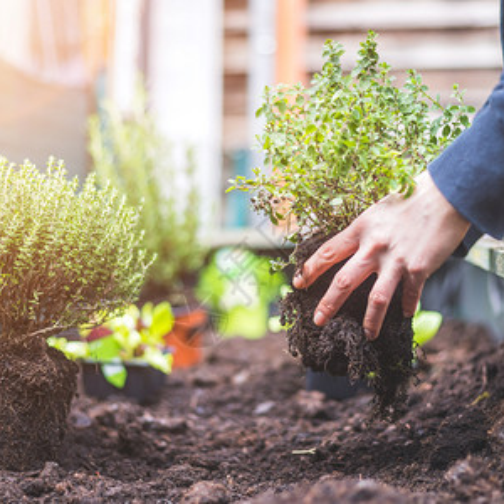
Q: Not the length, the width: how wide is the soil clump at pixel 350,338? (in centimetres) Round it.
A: I'd put it at 9 cm.
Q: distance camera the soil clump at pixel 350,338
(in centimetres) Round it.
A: It's roughly 67 cm from the lens.
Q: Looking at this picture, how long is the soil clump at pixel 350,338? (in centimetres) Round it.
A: 14 cm.
